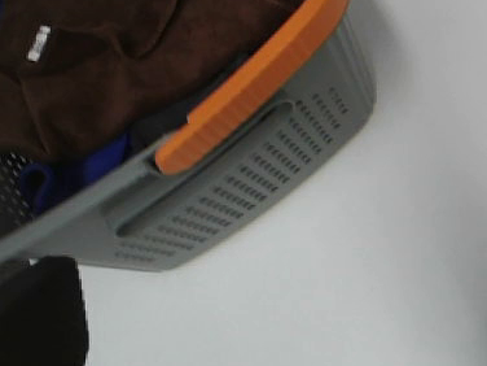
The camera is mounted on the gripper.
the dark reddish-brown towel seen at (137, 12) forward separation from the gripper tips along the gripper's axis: 38 cm.
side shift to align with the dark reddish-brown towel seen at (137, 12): 14 cm left.
